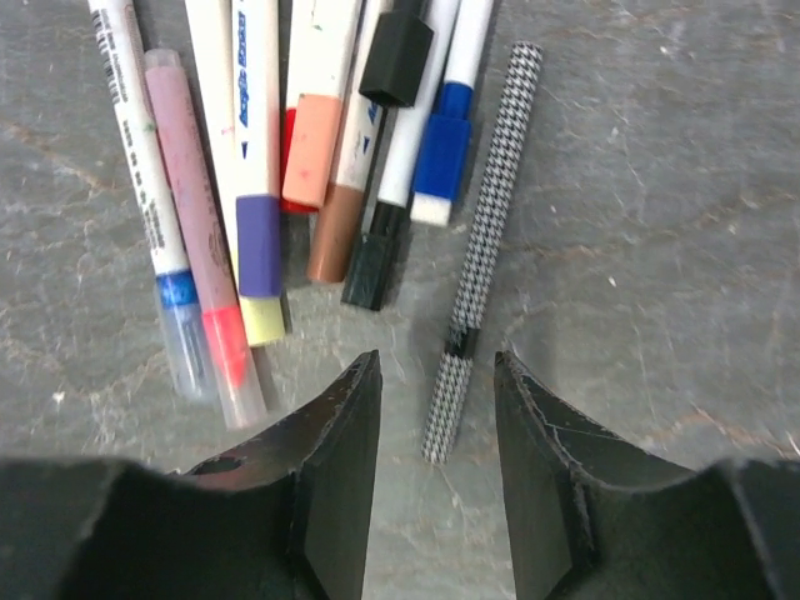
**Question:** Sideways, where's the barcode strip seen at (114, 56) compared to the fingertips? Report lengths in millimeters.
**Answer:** Left 97mm

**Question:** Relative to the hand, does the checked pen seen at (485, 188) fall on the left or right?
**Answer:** Right

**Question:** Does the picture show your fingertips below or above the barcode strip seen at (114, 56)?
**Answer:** Below

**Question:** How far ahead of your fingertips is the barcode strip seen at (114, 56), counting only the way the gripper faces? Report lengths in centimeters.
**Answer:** ~7.6cm

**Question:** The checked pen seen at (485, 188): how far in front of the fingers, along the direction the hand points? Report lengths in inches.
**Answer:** ~1.8in

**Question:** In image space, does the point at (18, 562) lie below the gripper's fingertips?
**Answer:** Yes

